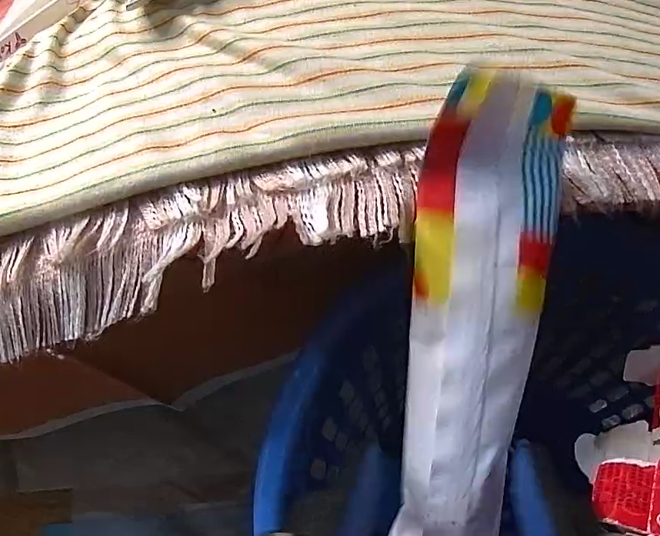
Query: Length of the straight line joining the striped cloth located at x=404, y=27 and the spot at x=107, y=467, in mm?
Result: about 441mm
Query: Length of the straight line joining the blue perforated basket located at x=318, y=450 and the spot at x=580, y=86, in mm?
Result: about 161mm
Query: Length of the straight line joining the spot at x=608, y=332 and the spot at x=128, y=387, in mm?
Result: about 273mm
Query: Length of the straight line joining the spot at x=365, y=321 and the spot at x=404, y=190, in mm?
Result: about 65mm
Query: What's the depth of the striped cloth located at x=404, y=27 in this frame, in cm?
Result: about 15.7cm
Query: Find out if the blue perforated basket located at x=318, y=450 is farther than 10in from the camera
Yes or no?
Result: no
